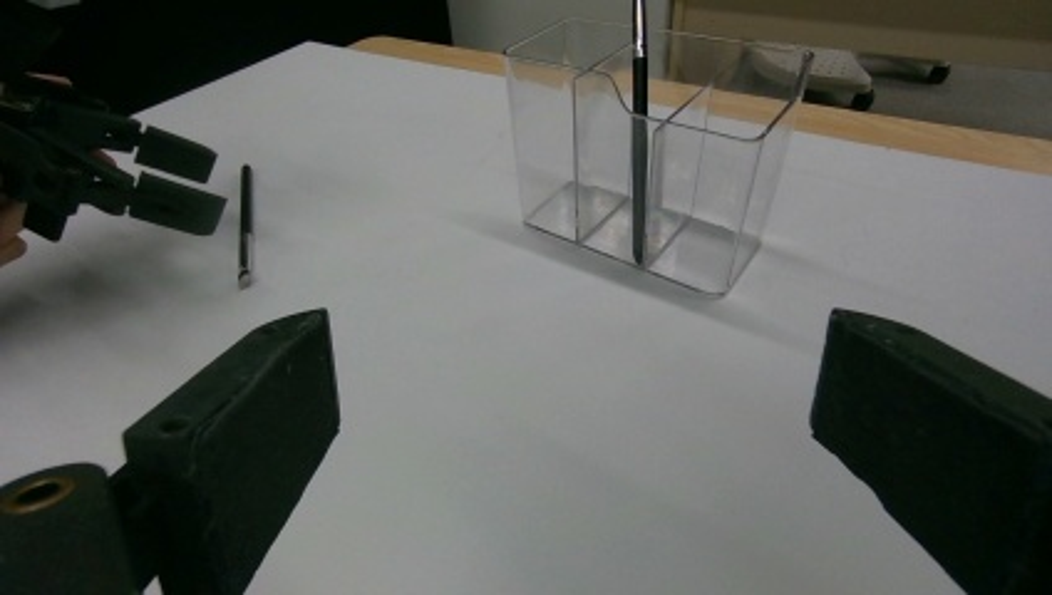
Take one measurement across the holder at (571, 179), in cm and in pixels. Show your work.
True size ≈ 12.7 cm
Edge pixels: (515, 140), (776, 173)
Apparent size = √((776 − 515)² + (173 − 140)²) = 263 px
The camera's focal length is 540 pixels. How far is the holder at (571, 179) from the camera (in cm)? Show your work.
Distance from the camera = focal length × true size ÷ apparent size = 540 × 12.7 ÷ 263 = 26.1 cm
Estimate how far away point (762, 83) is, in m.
0.242
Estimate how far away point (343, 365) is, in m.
0.254
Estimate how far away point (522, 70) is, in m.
0.253
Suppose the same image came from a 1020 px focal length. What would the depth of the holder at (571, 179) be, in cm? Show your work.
Distance from the camera = focal length × true size ÷ apparent size = 1020 × 12.7 ÷ 263 = 49.3 cm
